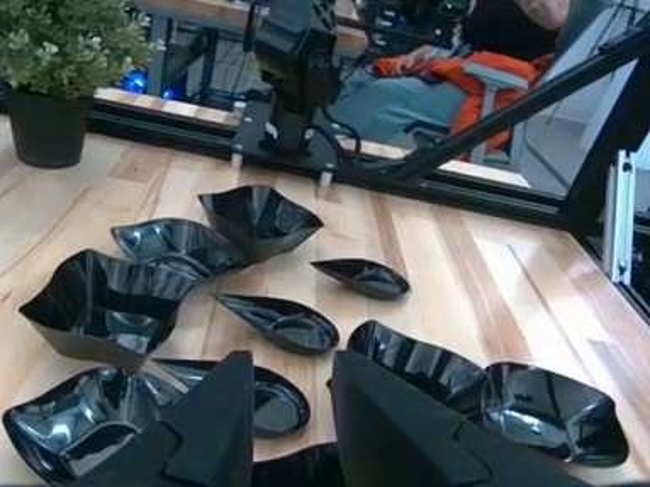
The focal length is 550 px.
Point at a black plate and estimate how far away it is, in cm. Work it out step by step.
Position in the image: (285, 321)
Edges: (213, 295), (334, 343)
Apparent size = √((334 - 213)² + (343 - 295)²) = 130 px
Actual size ≈ 9.4 cm
Depth = focal length × actual size / apparent size = 550 × 9.4 / 130 = 39.8 cm
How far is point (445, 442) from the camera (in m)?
0.068
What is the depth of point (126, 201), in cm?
52.9
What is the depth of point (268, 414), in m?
0.324
